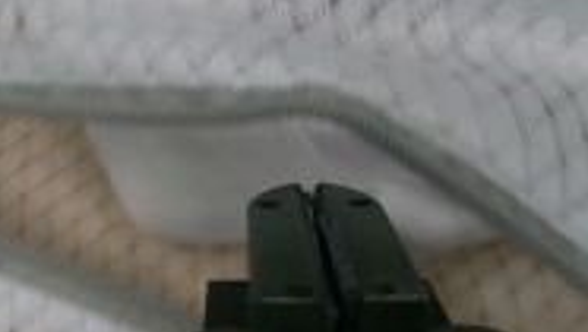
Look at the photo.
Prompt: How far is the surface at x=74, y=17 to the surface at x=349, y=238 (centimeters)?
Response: 8.0 cm

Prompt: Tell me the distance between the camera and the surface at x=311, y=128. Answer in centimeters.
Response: 13.3 cm

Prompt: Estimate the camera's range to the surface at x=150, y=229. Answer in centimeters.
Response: 13.5 cm

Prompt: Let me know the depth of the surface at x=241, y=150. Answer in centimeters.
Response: 13.5 cm

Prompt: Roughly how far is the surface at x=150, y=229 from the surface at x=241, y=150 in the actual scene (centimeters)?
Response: 2.4 cm

